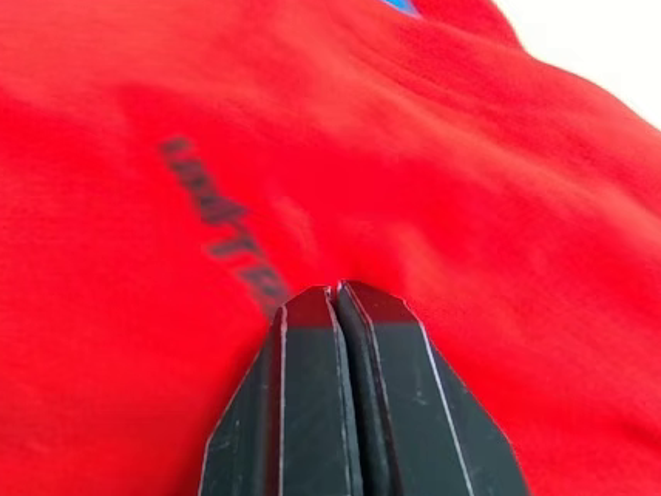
How much is the distance from the surface at (x=417, y=297) to the surface at (x=22, y=315)? I need it in centimetres. Number only.
6.2

the surface at (x=22, y=315) or the surface at (x=431, y=155) nearer to camera
surface at (x=22, y=315)

The surface at (x=196, y=135) — depth? I need it in centimetres. Number only.
11.0

What's the depth to the surface at (x=417, y=297)? I need it in centimetres. Number only.
10.1

Distance between the surface at (x=322, y=71) and the surface at (x=224, y=57) please
I need it in centimetres. Number only.
2.0

distance camera the surface at (x=322, y=71)
I need it in centimetres. Number only.
12.8

Camera distance of the surface at (x=224, y=57)? I need it in centimetres. Number only.
12.6

